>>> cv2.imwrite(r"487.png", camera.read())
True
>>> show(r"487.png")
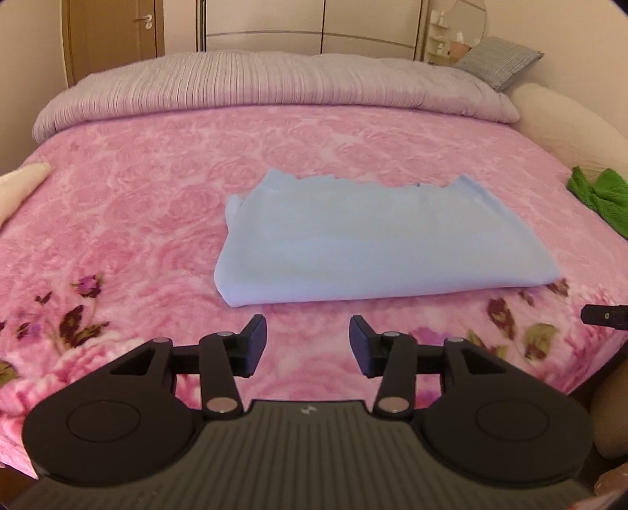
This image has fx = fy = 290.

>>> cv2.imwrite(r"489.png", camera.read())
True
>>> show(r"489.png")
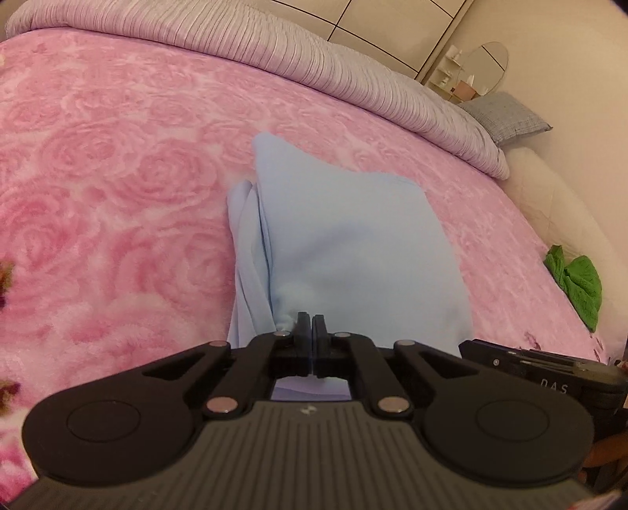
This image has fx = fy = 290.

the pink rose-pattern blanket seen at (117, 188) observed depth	19.9 cm
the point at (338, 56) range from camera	69.2 cm
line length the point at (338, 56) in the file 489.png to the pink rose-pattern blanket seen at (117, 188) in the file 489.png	75.5 cm
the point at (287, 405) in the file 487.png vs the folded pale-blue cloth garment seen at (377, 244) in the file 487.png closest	the point at (287, 405) in the file 487.png
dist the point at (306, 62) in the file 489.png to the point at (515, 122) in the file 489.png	101.5 cm
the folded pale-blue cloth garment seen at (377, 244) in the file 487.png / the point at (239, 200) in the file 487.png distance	20.0 cm
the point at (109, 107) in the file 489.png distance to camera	26.2 cm
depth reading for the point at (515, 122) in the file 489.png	100.0 cm
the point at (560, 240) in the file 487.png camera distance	42.8 cm
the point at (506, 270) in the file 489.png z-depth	49.7 cm
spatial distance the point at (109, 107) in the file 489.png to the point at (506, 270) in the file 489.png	70.2 cm
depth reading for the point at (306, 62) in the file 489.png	64.2 cm
